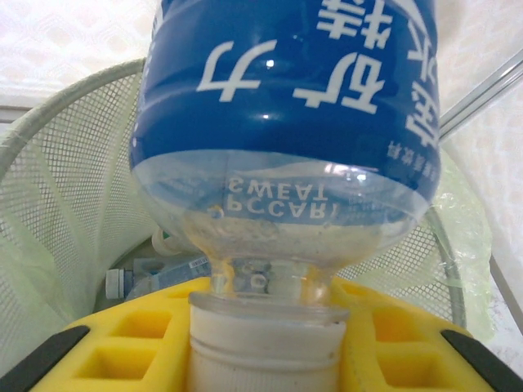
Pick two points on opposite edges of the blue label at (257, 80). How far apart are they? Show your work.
Real size ~ 7.0 cm
Opposite edges: (146, 67), (437, 101)
Apparent size = sqrt((437 - 146)**2 + (101 - 67)**2) = 293 px
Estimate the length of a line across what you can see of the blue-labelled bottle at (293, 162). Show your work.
Real size ~ 7.3 cm
Opposite edges: (131, 162), (439, 162)
Apparent size = 439 - 131 = 308 px
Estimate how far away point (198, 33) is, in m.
0.065
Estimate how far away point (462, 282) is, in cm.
19.8
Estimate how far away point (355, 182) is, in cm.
6.1
